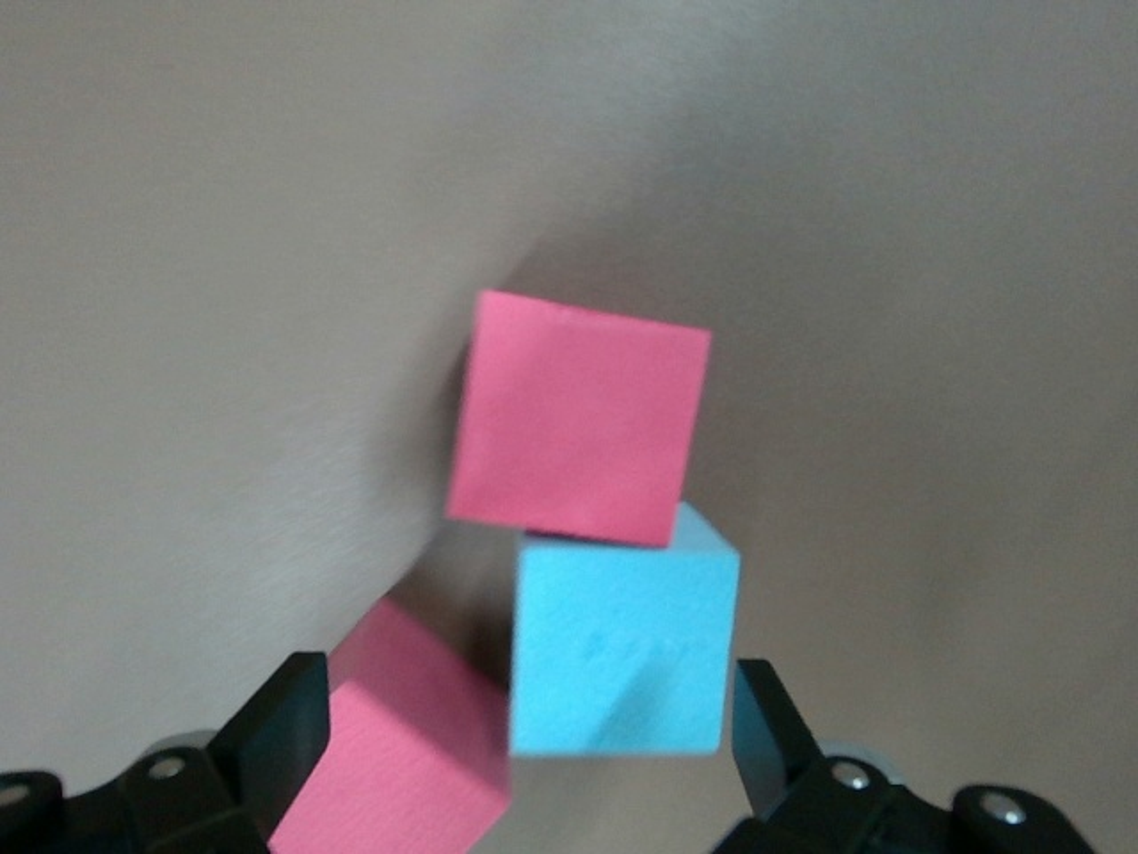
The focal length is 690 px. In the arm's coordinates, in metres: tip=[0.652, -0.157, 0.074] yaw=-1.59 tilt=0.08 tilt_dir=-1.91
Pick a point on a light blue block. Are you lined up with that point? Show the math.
Light blue block: pixel (623, 627)
Going straight down, the gripper lands at: (530, 661)
Gap right in the image ≈ 0.025 m
Gap up in the image ≈ 0.007 m
Image right, in the arm's axes = (cos(yaw), sin(yaw)) = (cos(-1.59), sin(-1.59)) = (-0.019, -1.000)
Image up, in the arm's axes = (-sin(yaw), cos(yaw)) = (1.000, -0.019)
Move = gap right × image right + gap up × image up = 0.025 × (-0.019, -1.000) + 0.007 × (1.000, -0.019) = (0.007, -0.025) m
Target = tip + move = (0.652, -0.157) + (0.007, -0.025) = (0.659, -0.182) m
Distance to move = √(0.007² + (-0.025)²) = 0.026 m
Lined up (within 0.02 m)? 0.026 ≥ 0.02, so no
